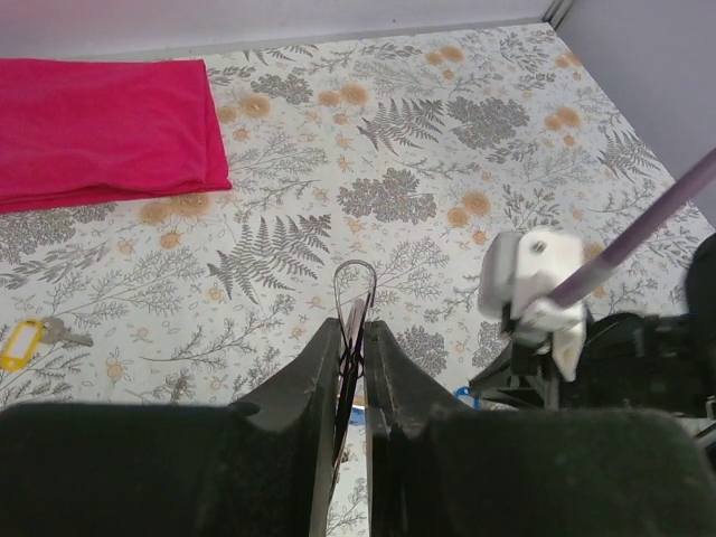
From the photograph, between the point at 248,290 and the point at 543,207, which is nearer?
the point at 248,290

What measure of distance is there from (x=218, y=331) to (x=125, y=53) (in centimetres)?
42.0

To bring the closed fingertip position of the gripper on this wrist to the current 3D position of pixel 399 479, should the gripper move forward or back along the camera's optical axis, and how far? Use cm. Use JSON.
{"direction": "back", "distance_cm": 9.6}

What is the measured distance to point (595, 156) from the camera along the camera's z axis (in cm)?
68.9

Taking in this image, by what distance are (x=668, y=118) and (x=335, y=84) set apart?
0.569 metres

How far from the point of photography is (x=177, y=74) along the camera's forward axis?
1.827 ft

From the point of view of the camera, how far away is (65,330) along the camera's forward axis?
411 millimetres

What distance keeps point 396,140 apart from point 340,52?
0.601 ft

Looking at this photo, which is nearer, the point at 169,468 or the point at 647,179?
the point at 169,468

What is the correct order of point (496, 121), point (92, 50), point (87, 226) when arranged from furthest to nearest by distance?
1. point (496, 121)
2. point (92, 50)
3. point (87, 226)

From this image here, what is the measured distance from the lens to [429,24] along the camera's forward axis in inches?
29.68

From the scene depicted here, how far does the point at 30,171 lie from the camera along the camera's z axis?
447mm

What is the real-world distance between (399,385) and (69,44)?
2.232ft

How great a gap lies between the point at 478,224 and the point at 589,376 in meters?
0.361

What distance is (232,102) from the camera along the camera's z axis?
22.73 inches

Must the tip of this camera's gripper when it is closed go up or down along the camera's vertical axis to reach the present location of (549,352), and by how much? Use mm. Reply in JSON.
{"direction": "down", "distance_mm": 23}

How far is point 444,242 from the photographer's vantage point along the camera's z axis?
21.68 inches

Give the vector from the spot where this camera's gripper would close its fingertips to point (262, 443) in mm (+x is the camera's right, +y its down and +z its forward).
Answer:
(-6, -2, -106)

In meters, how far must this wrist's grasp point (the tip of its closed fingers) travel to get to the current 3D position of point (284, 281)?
0.342

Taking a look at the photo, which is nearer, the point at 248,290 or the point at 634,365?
the point at 634,365

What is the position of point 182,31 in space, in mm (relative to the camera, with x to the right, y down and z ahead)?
(-246, -336, 596)

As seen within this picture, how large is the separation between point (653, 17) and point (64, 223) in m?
0.915

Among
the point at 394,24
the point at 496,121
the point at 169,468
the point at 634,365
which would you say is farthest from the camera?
the point at 394,24

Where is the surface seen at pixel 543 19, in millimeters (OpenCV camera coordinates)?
(361, -505, 851)

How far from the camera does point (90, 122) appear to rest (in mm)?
494

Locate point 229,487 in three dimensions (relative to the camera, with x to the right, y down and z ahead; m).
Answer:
(-0.011, 0.017, 0.035)

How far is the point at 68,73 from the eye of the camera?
51.8cm
